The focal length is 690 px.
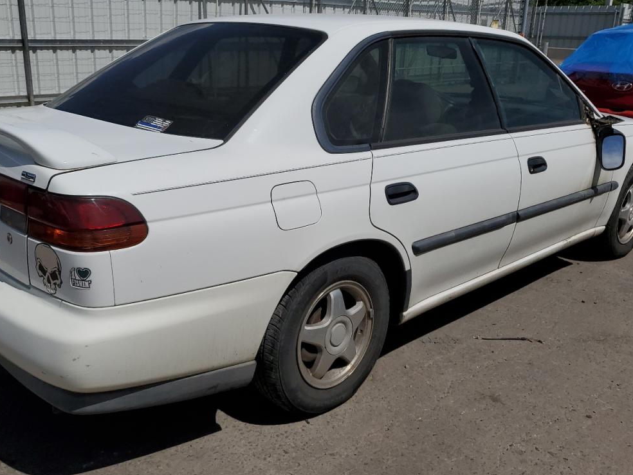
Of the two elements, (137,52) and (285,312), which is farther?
(137,52)

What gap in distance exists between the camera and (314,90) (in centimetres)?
278

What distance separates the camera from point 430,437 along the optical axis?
9.64ft

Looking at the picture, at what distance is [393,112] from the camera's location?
3112mm

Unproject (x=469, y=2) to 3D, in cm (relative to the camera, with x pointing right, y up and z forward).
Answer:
(364, 560, 1647)

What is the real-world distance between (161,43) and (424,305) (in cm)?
189

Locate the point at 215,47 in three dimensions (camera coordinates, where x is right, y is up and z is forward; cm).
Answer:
(-48, 91, 325)

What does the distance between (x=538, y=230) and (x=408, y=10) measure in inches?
466

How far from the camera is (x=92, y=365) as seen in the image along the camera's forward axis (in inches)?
84.5

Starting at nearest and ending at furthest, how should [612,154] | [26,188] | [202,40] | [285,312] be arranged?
[26,188] < [285,312] < [202,40] < [612,154]

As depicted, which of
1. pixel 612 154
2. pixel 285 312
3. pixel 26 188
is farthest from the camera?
pixel 612 154

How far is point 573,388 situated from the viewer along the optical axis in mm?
3426

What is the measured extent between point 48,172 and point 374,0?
513 inches

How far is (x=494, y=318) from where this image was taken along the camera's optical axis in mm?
4185

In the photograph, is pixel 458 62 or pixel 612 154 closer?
pixel 458 62

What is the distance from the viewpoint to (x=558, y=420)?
313 cm

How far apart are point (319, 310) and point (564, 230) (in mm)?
2147

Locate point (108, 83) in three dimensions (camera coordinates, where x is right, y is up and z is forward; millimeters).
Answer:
(-1011, 748, 3276)

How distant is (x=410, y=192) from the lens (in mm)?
3037

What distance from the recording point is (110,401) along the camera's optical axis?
2288 mm

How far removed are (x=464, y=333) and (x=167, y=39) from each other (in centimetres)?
230

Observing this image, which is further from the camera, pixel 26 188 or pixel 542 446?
pixel 542 446

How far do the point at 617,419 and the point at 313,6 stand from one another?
10.9m
